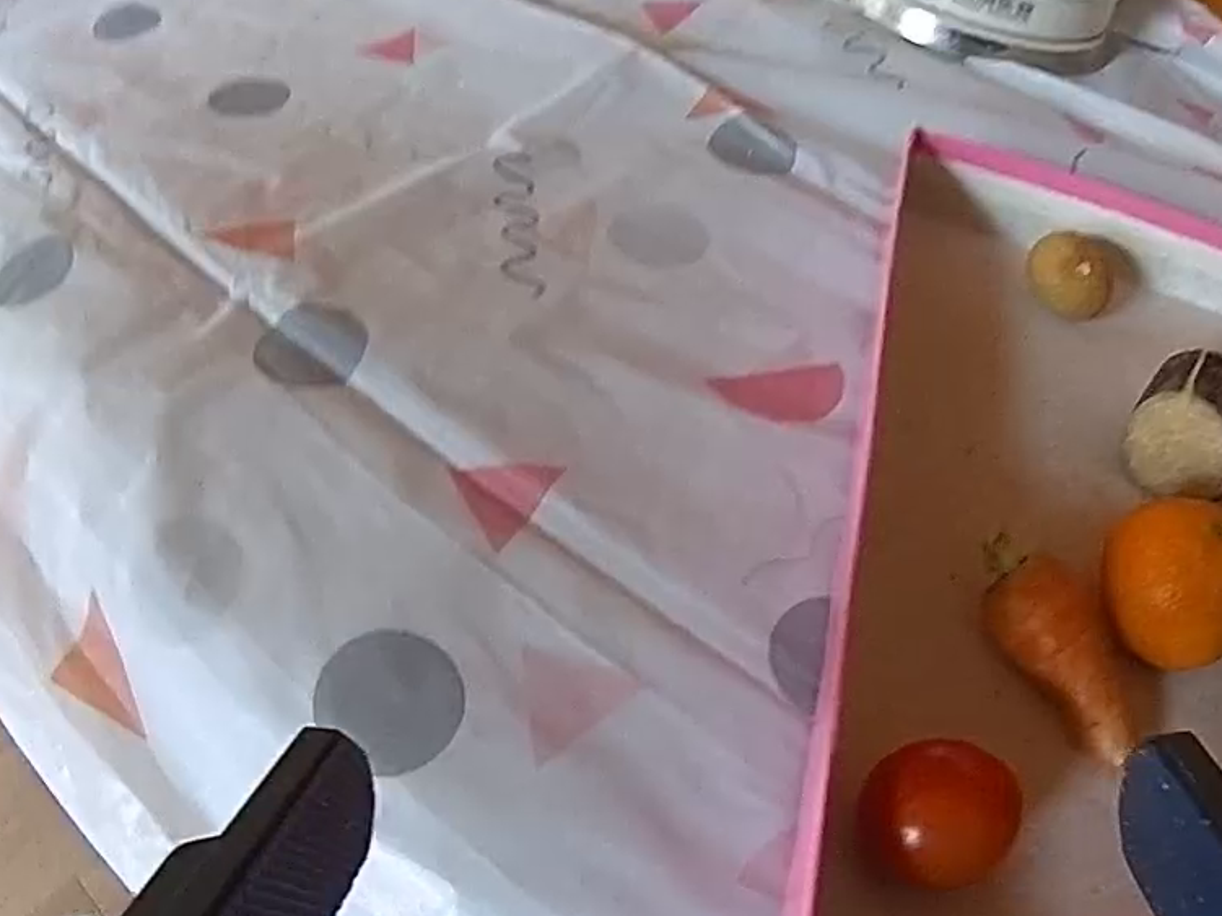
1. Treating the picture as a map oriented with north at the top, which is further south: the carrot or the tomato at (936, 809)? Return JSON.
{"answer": "the tomato"}
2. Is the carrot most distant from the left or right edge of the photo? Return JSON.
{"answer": "left"}
